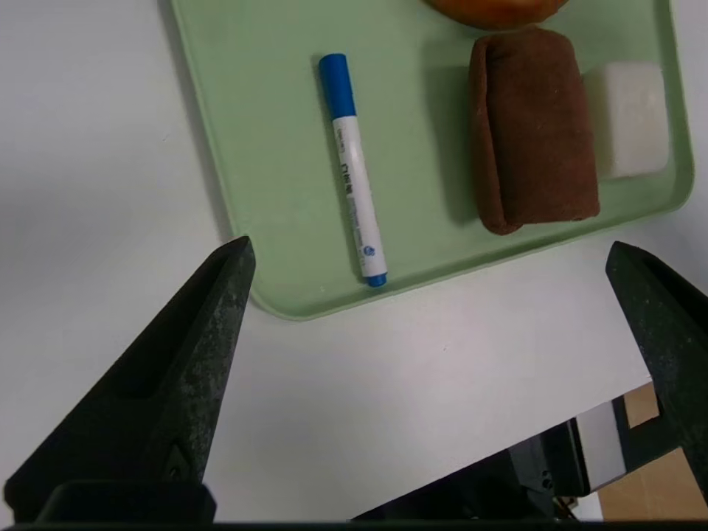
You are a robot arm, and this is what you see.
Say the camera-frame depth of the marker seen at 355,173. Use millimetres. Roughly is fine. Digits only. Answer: 295
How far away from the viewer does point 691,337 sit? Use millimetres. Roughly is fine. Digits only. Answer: 82
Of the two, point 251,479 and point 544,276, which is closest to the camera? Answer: point 251,479
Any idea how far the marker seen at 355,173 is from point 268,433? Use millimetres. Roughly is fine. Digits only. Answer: 171
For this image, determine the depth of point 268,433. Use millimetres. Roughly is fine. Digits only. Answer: 302
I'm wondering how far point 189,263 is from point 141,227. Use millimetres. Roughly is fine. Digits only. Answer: 32
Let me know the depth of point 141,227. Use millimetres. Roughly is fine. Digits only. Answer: 279
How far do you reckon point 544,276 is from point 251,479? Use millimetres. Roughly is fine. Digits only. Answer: 252
